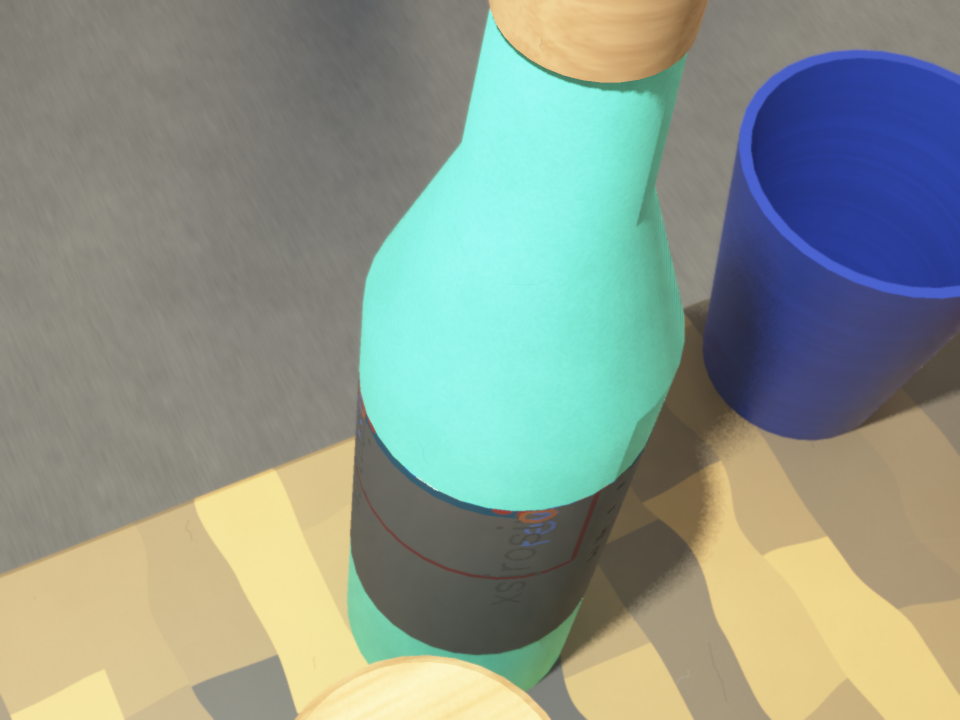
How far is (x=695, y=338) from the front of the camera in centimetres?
43.2

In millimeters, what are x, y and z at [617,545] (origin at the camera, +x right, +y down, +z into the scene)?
(38, 51, 391)

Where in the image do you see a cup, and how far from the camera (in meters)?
(860, 207), 0.413 meters

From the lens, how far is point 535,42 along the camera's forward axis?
0.188 metres

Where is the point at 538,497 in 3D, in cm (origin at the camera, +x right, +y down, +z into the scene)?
(1.1, 2.5, 26.1)

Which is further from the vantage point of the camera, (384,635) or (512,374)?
(384,635)

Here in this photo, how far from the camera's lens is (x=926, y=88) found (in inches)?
14.91

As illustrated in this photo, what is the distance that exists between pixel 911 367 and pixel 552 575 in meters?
0.135

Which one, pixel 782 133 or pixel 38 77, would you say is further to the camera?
pixel 38 77

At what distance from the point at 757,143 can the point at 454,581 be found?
15.4cm

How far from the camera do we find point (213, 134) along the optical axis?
1307 millimetres

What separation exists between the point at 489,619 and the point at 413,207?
0.105m

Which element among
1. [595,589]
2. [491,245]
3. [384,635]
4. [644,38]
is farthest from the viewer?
[595,589]

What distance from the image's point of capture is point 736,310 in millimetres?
383

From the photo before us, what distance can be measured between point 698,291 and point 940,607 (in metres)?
0.887

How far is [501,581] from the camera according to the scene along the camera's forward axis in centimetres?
29.3

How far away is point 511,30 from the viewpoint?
0.626 ft

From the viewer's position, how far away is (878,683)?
0.377 meters
